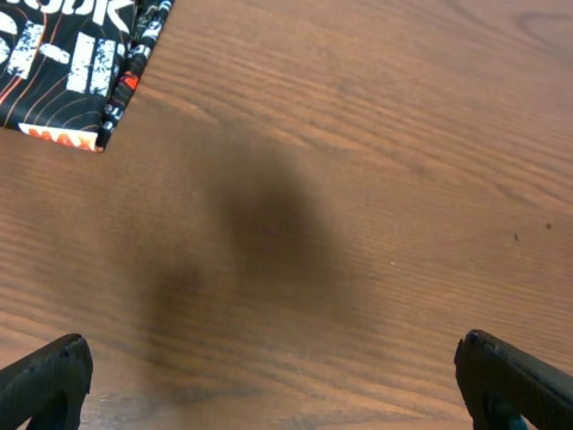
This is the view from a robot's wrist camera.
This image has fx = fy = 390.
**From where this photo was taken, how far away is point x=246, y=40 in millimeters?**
344 mm

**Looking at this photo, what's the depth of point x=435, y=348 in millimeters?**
265 mm

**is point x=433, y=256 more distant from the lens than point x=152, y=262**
yes

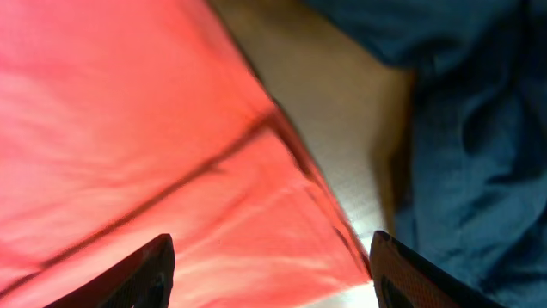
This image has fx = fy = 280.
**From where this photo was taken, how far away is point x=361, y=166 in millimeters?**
188 mm

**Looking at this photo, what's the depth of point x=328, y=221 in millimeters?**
202 mm

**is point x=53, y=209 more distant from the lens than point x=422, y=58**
yes

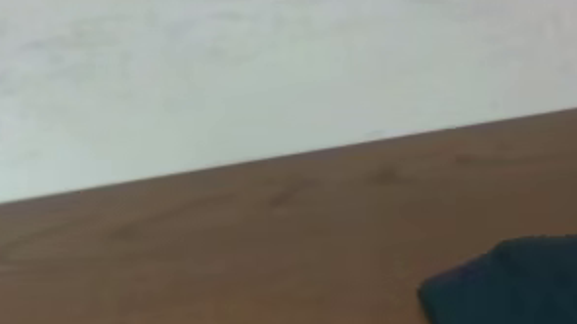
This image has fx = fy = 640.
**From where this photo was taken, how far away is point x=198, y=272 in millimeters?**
455 mm

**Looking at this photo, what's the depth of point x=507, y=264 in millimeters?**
373 mm

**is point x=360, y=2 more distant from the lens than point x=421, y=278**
yes

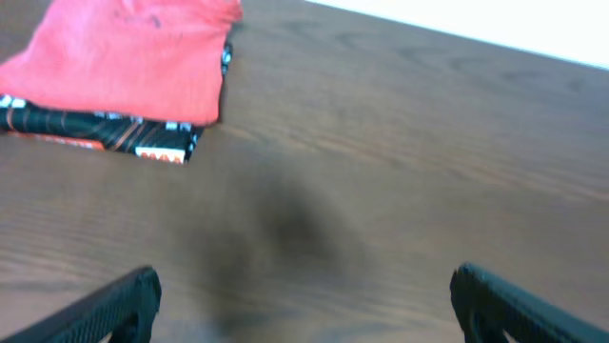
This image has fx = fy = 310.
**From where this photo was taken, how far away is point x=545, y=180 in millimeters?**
416 mm

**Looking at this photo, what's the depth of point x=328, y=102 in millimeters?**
426 mm

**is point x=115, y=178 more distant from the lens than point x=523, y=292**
yes

